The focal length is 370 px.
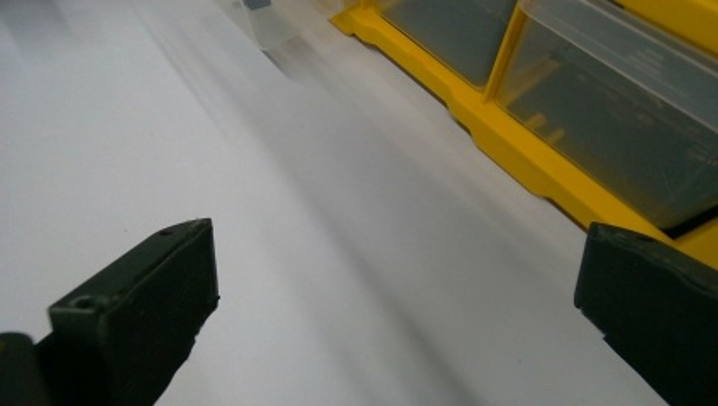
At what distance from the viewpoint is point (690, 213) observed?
164mm

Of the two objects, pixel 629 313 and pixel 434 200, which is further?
pixel 434 200

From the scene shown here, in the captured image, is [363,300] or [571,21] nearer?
[571,21]

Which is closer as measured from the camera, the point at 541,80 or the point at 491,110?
the point at 541,80

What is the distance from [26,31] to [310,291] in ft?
1.123

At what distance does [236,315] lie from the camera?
0.190m

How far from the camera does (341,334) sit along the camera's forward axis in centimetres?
18.4

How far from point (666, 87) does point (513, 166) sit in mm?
88

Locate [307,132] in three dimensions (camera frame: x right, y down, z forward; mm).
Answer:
(-34, -47, 247)

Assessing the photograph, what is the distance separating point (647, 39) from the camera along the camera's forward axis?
0.134 meters

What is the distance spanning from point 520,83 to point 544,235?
86 millimetres

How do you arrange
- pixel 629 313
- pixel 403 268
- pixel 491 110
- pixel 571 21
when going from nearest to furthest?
pixel 629 313 → pixel 571 21 → pixel 403 268 → pixel 491 110

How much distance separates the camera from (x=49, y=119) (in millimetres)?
262

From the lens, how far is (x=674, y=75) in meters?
0.133

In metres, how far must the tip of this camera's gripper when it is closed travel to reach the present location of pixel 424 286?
0.093

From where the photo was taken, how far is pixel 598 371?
0.171 metres

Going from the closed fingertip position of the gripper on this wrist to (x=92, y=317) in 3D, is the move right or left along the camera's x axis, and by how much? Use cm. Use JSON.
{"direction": "left", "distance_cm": 4.8}

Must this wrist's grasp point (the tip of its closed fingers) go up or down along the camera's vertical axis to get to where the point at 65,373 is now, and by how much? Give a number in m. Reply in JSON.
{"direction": "down", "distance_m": 0.019}

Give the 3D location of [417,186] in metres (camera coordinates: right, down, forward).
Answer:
(0.036, -0.010, 0.224)

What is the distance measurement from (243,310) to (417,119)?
0.531 ft

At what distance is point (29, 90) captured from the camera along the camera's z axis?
277 millimetres

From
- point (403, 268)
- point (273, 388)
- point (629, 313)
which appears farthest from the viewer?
point (403, 268)

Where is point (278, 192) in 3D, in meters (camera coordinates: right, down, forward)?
(-0.049, -0.007, 0.226)

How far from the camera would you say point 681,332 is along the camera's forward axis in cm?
6.6

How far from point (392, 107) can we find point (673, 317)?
211mm

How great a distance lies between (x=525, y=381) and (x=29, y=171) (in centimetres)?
31.9

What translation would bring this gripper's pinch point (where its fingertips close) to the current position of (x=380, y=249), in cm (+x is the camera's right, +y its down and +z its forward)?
(0.3, 1.9, 9.3)
